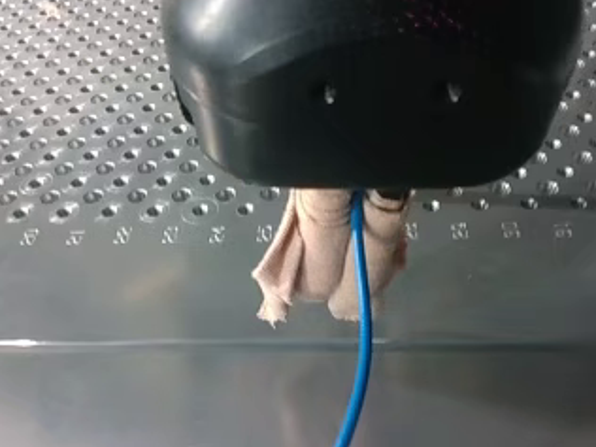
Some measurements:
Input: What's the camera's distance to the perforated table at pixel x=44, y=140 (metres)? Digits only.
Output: 0.297
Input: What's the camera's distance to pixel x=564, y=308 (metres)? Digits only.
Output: 0.201
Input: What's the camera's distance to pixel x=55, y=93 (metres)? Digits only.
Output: 0.328
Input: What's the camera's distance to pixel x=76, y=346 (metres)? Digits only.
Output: 0.201
